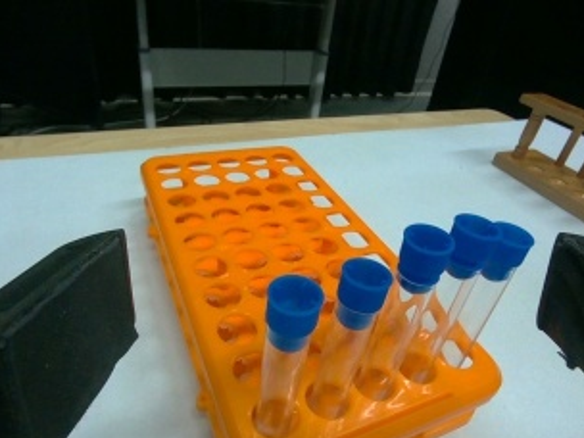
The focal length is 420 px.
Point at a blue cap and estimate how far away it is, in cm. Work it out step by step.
Pixel: (294, 292)
Edge pixels: (290, 351), (297, 274)
Size in the image = sqrt((297 - 290)**2 + (351 - 274)**2) = 77 px
True size ~ 2.2 cm
Distance = focal length * true size / size in the image = 420 * 2.2 / 77 = 12.0 cm
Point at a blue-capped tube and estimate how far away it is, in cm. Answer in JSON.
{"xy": [365, 283], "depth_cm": 13.3}
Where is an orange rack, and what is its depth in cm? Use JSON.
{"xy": [252, 221], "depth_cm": 26.0}
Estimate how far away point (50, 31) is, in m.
1.454
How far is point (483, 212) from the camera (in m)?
0.405
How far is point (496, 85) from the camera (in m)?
1.349
